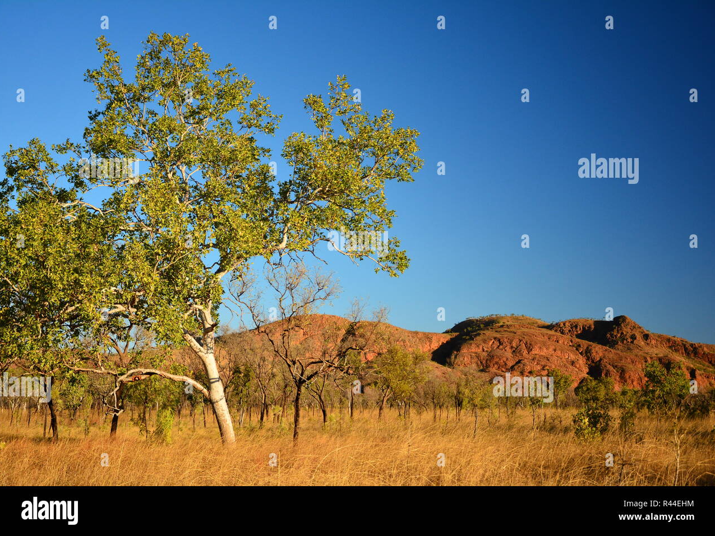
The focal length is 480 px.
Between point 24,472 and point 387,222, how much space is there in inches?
470

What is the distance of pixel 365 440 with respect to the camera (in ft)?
40.8

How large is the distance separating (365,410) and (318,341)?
65.1 feet

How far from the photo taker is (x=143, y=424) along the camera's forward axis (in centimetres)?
2801

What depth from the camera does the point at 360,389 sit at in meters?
60.7

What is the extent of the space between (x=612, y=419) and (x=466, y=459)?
12292 millimetres

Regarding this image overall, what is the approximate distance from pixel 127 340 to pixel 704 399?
3877cm

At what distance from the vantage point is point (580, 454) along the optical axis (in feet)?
32.2

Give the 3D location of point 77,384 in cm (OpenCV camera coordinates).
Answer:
(-1039, 434, 1779)

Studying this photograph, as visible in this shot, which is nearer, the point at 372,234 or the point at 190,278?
the point at 190,278

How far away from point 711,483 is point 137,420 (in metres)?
35.9

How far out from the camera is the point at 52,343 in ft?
41.5

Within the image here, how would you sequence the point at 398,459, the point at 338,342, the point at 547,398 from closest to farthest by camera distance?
the point at 398,459, the point at 338,342, the point at 547,398

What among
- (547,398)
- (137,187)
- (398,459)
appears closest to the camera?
(398,459)

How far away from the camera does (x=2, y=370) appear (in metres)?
19.0

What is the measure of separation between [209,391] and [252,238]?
5839 millimetres

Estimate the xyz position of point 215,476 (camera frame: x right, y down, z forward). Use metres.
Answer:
(-2.54, 3.71, 8.54)

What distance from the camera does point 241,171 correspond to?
16.7 m

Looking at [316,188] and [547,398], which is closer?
[316,188]

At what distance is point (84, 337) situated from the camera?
14512mm

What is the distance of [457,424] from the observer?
1884 cm

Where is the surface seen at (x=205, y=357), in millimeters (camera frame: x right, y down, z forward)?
(-5145, 3027, 16222)
